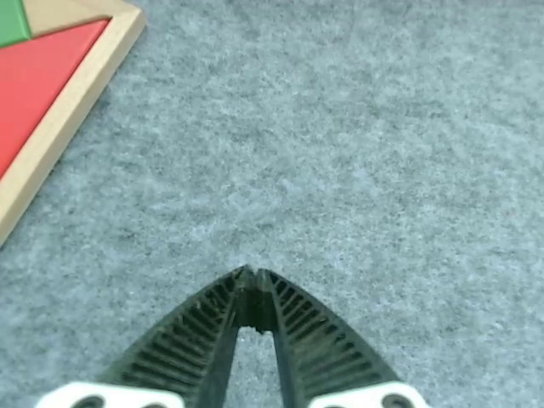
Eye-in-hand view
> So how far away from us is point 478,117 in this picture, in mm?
175 millimeters
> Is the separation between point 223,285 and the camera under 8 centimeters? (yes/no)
no
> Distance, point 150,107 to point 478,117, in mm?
147 millimeters
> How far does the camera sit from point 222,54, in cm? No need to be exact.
18 centimeters
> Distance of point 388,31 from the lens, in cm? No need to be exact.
19 centimeters
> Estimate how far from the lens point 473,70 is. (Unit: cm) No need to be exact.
18 centimeters
